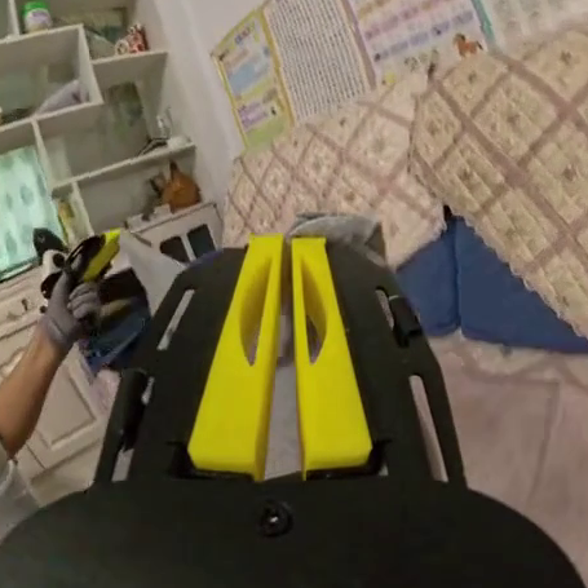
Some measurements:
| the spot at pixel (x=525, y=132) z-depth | 29.9 inches |
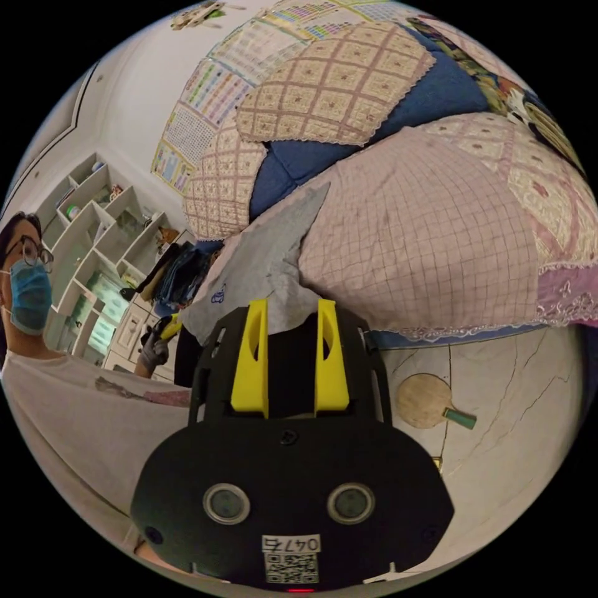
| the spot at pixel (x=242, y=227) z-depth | 54.7 inches |
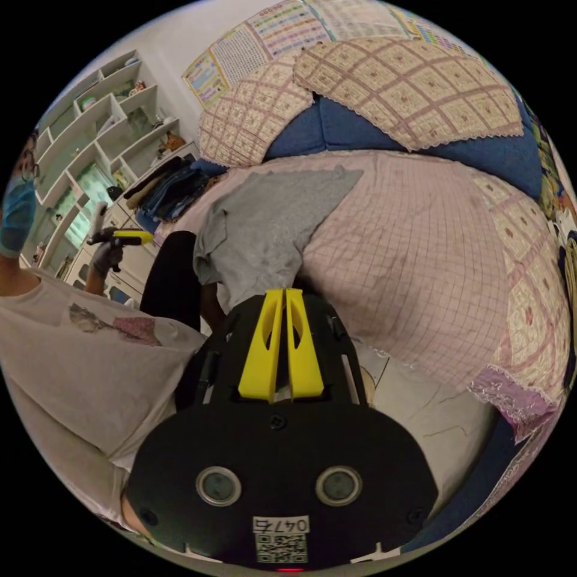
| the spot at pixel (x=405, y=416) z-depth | 25.7 inches |
